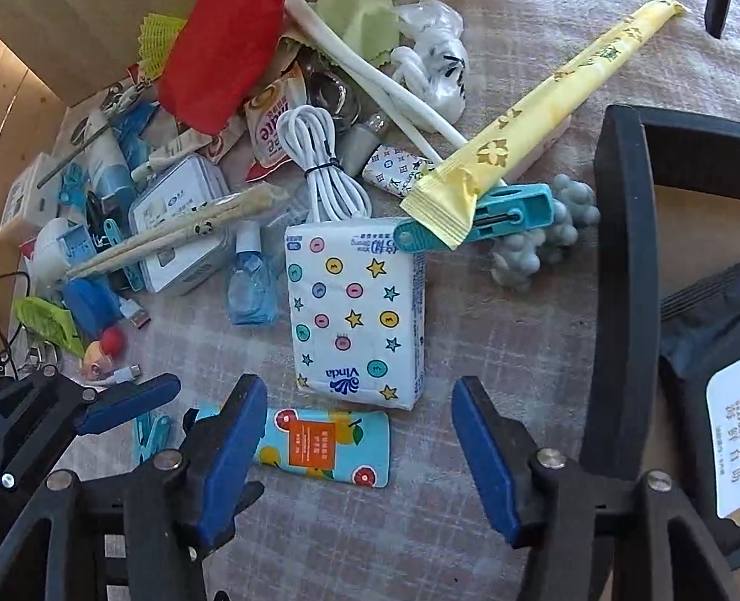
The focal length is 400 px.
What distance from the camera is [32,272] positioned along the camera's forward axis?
11.68 inches

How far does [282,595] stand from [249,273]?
0.590 ft

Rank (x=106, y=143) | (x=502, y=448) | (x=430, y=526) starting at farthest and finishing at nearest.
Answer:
(x=106, y=143)
(x=430, y=526)
(x=502, y=448)

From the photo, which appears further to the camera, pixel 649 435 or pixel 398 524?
pixel 398 524

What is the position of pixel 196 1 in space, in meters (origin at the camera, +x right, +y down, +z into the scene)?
(-0.134, -0.231, 0.220)

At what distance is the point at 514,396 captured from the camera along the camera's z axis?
0.499ft

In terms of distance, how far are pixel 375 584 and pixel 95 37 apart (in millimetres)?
490

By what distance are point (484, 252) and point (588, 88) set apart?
84 millimetres

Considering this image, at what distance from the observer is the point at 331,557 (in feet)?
0.55

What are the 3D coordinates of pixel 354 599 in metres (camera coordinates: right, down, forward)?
(-0.006, 0.153, 0.159)

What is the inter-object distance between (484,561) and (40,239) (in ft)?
1.19

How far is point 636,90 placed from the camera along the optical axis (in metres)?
0.15

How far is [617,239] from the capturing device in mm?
118

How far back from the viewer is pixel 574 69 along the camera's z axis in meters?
0.12

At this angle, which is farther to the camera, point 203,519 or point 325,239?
point 325,239

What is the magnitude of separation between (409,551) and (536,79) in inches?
9.36

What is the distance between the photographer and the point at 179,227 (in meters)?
0.19

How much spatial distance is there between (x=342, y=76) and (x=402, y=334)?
139 mm

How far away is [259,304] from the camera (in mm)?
186

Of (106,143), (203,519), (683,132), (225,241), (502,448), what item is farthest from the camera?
(106,143)

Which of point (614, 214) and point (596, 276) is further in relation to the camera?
point (596, 276)

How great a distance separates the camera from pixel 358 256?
13.8 centimetres

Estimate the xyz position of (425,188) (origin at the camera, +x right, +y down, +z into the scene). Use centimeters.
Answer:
(1.7, -3.3, 11.5)
